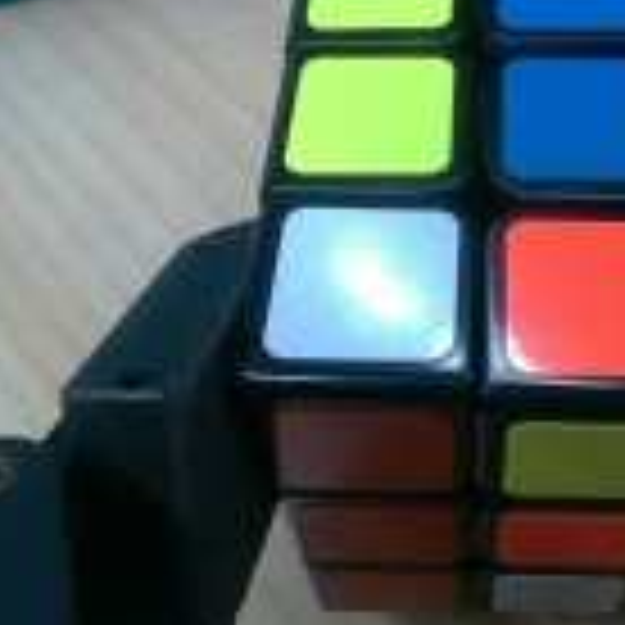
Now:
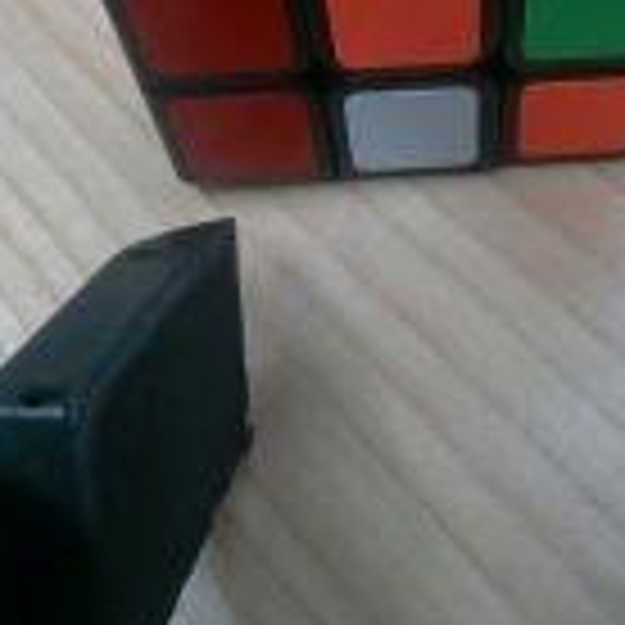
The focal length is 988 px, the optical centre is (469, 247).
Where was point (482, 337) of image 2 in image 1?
out of view
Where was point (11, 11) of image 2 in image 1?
hidden
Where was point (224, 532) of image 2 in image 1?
out of view
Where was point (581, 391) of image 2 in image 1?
out of view
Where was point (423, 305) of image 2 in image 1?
out of view
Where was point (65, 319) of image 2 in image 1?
on the gripper
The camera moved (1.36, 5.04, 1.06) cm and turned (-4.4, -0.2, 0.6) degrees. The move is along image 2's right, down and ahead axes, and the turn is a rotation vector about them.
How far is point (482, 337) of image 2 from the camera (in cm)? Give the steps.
Same point in image 1: out of view, so can't triangulate
Depth by eye ~ 10.9 cm
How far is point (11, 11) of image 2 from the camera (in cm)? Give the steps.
Same point in image 1: hidden, so can't triangulate
Depth by eye ~ 13.3 cm
